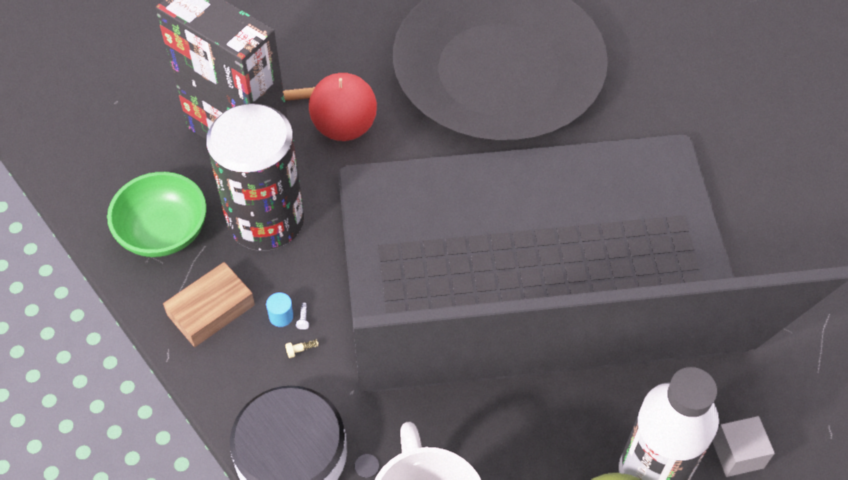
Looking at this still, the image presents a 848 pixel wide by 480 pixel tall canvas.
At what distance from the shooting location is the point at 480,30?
3.591ft

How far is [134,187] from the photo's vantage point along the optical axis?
0.97m

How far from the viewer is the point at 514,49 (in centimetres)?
108.2

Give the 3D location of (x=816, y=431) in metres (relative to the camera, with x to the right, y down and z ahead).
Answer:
(0.304, 0.148, 0.879)

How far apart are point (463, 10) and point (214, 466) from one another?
0.98 m

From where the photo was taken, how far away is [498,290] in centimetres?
93.0

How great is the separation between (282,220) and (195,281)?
91 mm

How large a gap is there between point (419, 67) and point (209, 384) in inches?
14.16

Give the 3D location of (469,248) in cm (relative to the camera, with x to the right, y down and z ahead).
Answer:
(3.8, 0.7, 95.2)

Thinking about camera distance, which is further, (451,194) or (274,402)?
(451,194)

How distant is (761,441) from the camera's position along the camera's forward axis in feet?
2.76

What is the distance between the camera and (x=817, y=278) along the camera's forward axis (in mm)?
721

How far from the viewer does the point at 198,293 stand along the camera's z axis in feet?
3.01

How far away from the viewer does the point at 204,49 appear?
0.90m

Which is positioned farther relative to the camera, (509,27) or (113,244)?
(509,27)

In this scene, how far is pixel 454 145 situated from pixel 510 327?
317 mm

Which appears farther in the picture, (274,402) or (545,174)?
(545,174)
